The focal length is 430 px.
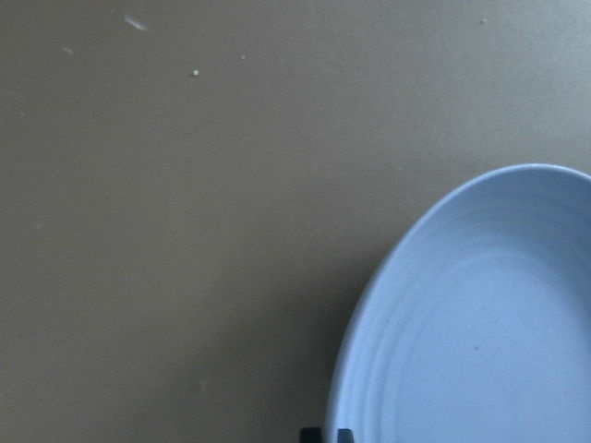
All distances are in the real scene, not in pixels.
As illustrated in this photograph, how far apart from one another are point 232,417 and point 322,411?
4.2cm

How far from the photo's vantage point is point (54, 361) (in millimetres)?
167

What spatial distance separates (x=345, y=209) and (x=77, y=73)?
13.0 cm

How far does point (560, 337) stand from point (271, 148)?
172 mm

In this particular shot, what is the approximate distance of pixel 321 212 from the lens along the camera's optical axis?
20.4 cm

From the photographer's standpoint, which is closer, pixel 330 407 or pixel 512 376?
pixel 330 407

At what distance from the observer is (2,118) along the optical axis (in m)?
0.166

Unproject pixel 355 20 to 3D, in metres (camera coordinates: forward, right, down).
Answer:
(0.215, 0.030, -0.102)

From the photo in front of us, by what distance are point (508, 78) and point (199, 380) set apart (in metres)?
0.227

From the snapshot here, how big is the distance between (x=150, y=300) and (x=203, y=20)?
12.5 cm

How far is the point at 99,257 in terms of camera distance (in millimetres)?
174

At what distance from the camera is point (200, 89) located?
0.190m

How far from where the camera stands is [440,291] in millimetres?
196

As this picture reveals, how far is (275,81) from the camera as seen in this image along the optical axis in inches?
7.90

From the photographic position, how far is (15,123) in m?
0.167

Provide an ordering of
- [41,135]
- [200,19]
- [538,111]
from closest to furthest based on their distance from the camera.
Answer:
1. [41,135]
2. [200,19]
3. [538,111]

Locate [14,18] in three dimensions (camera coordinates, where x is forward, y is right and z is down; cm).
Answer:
(16.9, -11.2, -8.1)

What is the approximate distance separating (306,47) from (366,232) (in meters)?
0.094

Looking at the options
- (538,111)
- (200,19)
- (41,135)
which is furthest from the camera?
(538,111)

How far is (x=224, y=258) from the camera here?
0.620ft

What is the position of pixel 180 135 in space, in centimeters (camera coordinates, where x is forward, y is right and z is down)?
(18.6, -5.0, -3.9)

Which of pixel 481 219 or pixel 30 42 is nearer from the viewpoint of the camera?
pixel 30 42

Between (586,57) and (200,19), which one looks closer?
(200,19)
